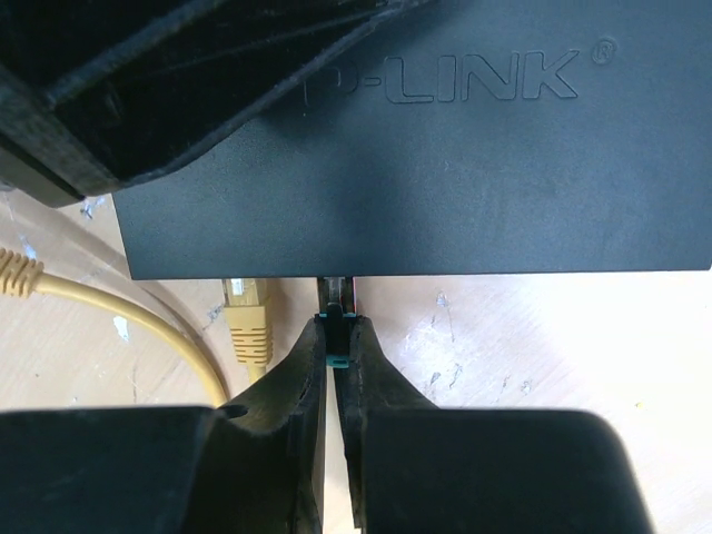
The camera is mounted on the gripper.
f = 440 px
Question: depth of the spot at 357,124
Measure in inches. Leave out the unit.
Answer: 4.0

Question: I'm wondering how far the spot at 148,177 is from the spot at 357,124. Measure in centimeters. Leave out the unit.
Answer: 5.0

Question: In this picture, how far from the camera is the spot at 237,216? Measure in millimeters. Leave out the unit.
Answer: 112

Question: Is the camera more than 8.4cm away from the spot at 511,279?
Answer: yes

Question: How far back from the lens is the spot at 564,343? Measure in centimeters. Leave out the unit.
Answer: 15.5

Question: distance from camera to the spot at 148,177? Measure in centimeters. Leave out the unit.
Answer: 6.9

